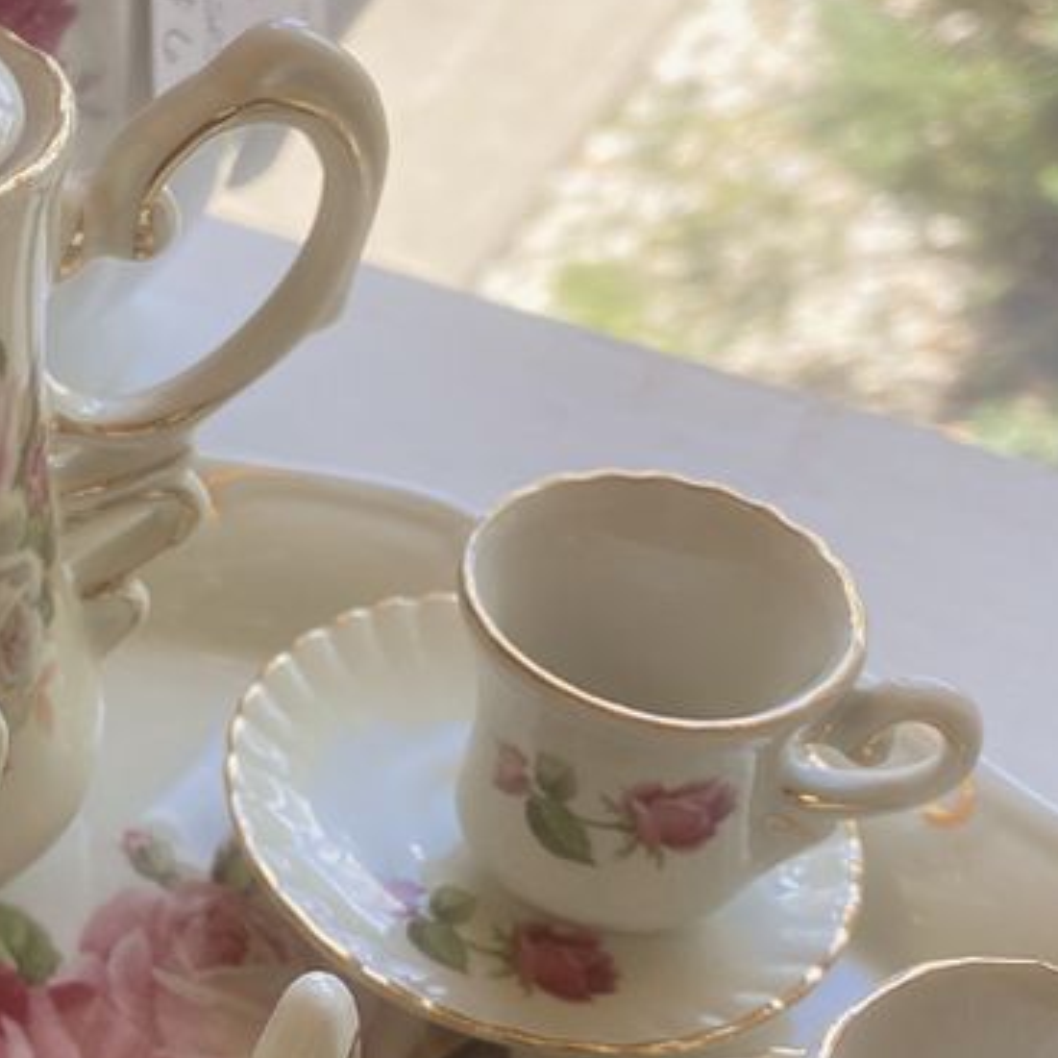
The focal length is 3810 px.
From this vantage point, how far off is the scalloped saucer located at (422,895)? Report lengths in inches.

16.8

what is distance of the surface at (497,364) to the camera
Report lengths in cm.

53.0

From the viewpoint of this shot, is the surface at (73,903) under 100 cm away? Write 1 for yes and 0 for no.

1

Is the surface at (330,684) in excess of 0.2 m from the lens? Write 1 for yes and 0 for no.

1

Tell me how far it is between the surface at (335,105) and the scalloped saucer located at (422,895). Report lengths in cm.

9.0

